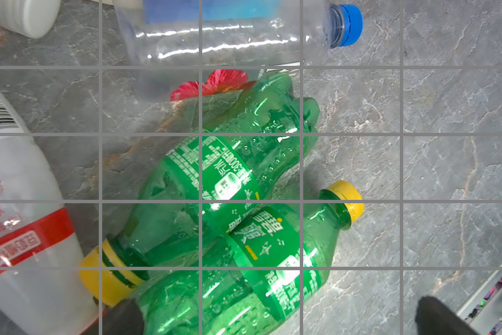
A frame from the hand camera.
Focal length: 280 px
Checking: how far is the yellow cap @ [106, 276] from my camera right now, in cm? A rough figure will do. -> 14 centimetres
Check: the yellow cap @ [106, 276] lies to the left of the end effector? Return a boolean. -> True
